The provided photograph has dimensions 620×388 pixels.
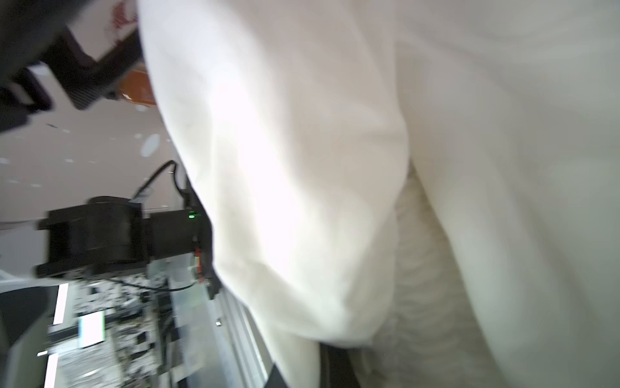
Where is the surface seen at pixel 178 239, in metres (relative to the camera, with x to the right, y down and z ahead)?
(-0.181, 0.060, 0.298)

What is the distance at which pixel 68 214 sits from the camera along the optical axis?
0.739 ft

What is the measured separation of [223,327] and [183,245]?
118mm

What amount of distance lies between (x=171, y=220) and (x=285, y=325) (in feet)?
0.915

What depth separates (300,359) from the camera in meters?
0.066

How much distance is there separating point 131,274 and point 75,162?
357mm

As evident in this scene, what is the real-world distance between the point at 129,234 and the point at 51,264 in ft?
0.209

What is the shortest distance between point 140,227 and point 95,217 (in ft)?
0.146

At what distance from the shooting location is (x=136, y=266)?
0.268 m

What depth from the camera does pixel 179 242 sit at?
299 mm

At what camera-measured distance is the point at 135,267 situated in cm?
26.6

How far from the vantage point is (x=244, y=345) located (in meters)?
0.239

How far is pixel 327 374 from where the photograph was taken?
0.061 metres

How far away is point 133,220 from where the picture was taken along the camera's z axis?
10.62 inches

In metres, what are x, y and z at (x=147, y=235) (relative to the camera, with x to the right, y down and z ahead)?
(-0.209, 0.051, 0.279)

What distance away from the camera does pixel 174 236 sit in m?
0.296

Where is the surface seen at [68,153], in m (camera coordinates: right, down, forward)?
(-0.482, -0.071, 0.433)
